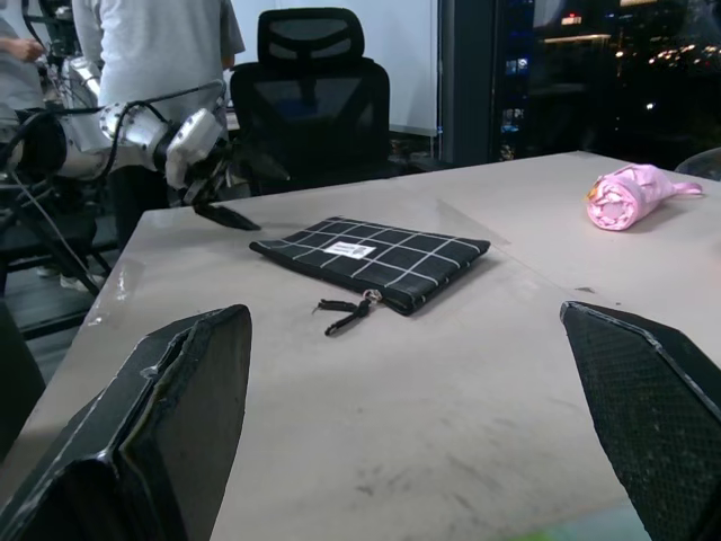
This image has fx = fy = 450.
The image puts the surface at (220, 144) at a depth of 48cm.
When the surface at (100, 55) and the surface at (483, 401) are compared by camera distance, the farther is the surface at (100, 55).
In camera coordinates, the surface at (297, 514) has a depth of 20cm.
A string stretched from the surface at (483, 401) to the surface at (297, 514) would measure 12cm.
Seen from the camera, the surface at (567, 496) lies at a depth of 19cm.
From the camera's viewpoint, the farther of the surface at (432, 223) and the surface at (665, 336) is the surface at (432, 223).
